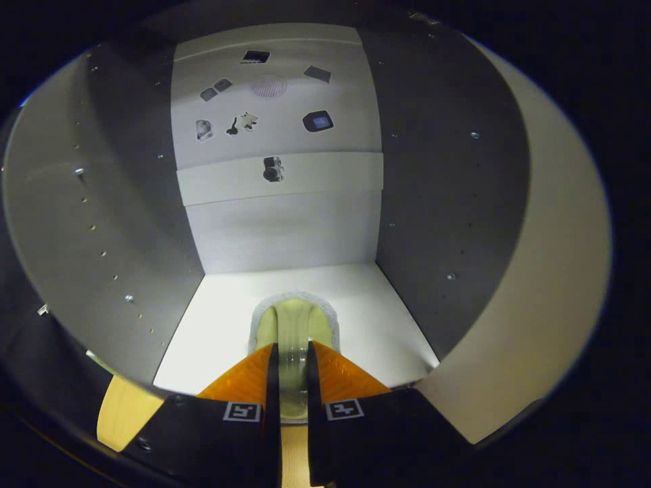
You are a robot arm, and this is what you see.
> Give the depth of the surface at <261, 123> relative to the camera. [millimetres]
281 mm.
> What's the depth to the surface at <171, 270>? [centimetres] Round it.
27 cm.
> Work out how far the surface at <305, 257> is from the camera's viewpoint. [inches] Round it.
16 in.
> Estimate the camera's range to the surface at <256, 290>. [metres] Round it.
0.35 m.
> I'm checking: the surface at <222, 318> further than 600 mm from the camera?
No.
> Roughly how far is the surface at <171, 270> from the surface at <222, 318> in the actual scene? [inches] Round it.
5 in.
